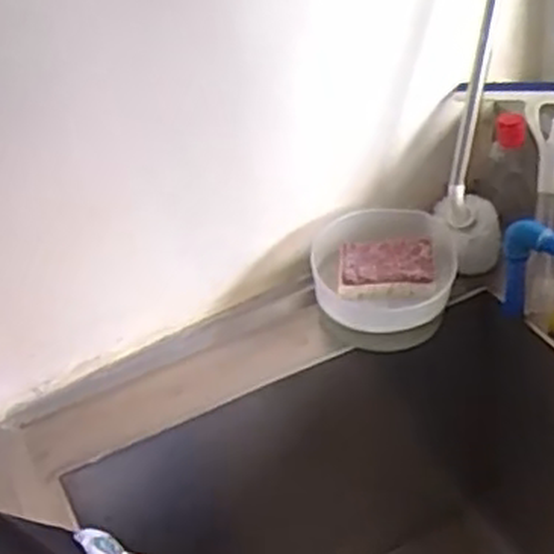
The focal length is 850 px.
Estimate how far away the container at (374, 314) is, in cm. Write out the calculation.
Edges: (311, 272), (456, 272)
True size ≈ 14.8 cm
Size in pixels = 456 - 311 = 145 px
Distance = focal length × true size / size in pixels = 850 × 14.8 / 145 = 86.8 cm
